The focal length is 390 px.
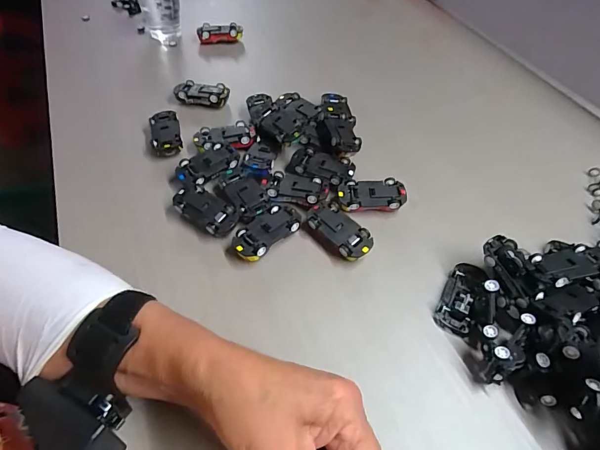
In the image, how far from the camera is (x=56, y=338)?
23.6 centimetres

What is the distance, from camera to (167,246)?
0.343m

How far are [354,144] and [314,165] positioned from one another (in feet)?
0.156

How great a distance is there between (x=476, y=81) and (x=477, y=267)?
339 mm

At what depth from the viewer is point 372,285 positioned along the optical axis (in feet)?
1.059

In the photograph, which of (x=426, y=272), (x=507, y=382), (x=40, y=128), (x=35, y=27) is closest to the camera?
(x=507, y=382)

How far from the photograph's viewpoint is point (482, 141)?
1.877 feet

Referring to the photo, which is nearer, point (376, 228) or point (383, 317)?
point (383, 317)

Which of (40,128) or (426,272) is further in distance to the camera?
(40,128)

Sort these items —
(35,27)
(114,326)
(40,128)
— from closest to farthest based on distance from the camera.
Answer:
(114,326)
(35,27)
(40,128)

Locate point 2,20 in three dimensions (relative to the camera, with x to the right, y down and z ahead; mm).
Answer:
(-890, -612, 1160)

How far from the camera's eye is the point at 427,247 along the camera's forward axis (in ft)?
1.153

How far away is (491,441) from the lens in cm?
26.4

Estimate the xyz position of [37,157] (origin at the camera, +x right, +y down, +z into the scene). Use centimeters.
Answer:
(-102.2, -26.3, 151.4)

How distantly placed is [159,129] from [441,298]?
32.5 centimetres

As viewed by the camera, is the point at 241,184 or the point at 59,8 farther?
the point at 59,8

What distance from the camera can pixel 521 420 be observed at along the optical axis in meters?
0.272

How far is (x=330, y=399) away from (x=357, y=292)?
0.125m

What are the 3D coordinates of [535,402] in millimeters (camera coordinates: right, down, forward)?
(169, 127, 278)

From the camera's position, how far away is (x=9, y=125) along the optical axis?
1.440m

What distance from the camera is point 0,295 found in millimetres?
246

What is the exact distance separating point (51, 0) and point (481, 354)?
30.58 inches

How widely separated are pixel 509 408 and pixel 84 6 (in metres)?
0.765
